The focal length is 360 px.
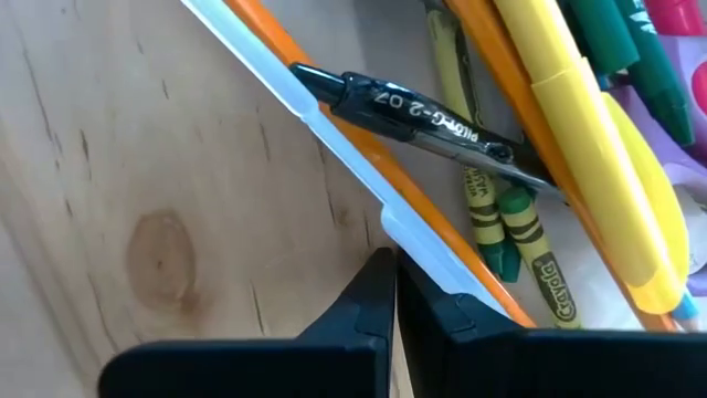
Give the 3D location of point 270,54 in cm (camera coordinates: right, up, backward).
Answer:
(-2.2, 3.5, -8.7)

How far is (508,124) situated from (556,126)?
2.2cm

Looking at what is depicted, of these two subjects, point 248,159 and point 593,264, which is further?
point 593,264

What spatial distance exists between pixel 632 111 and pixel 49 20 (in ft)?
0.464

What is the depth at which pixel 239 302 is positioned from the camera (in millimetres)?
101

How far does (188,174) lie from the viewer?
0.303ft

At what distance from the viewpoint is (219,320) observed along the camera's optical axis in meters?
0.100

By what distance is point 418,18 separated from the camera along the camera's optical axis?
0.100 metres

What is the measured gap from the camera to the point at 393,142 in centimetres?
10.3

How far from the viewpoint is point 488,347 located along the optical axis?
0.043 m

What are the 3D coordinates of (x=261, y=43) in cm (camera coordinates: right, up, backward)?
(-2.4, 3.8, -8.7)

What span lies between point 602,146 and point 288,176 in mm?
76

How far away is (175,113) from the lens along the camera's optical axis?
0.089m

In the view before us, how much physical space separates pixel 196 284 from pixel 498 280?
87 millimetres

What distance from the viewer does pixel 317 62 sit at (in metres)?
0.096

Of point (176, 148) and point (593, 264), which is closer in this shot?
point (176, 148)

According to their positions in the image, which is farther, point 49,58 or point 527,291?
point 527,291

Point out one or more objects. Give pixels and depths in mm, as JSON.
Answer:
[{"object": "black pen", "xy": [420, 116], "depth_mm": 86}, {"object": "yellow marker", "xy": [598, 132], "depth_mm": 78}, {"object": "orange pencil", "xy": [365, 144], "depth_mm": 96}]
